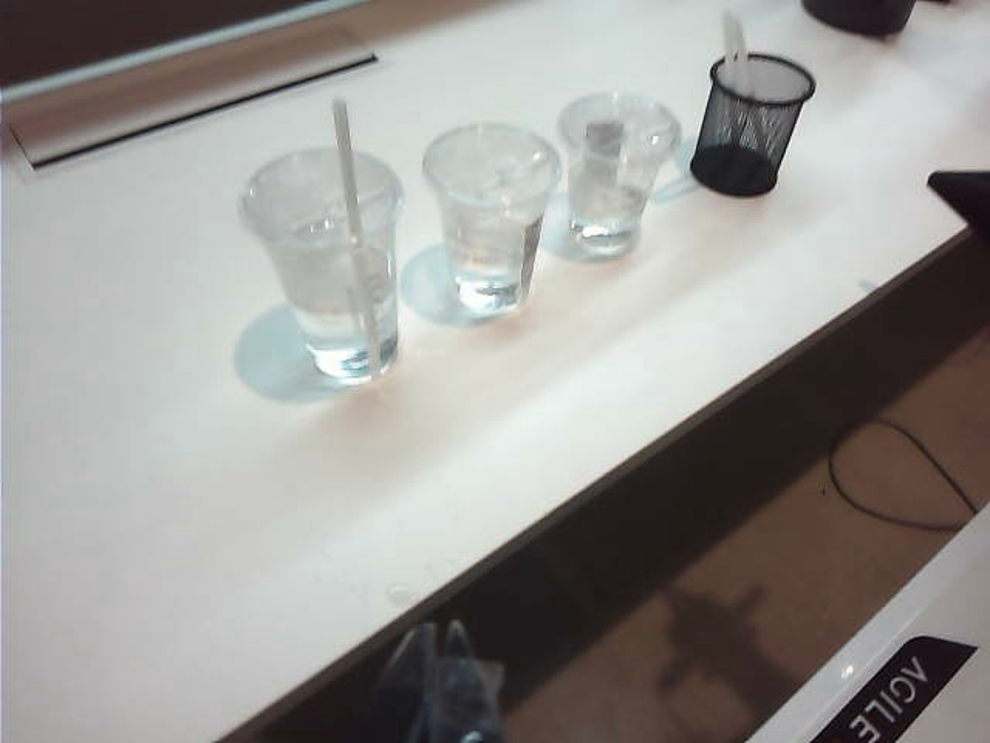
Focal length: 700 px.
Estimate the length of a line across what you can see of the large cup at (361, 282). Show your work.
Physical span ≈ 15.8 cm
Endpoints: (298, 152), (396, 354)
Span in pixels = √((396 − 298)² + (354 − 152)²) = 225 px
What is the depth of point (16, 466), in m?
0.46
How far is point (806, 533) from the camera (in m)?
1.21
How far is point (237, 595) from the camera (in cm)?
41.4
